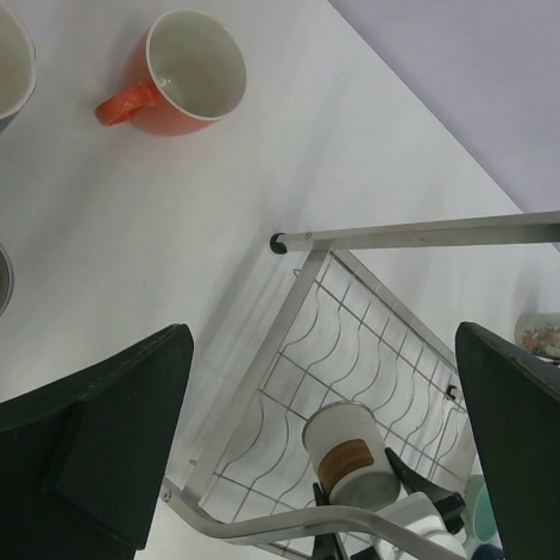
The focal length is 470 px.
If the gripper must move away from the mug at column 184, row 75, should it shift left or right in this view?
right

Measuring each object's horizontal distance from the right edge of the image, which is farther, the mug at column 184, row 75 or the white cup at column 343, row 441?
the mug

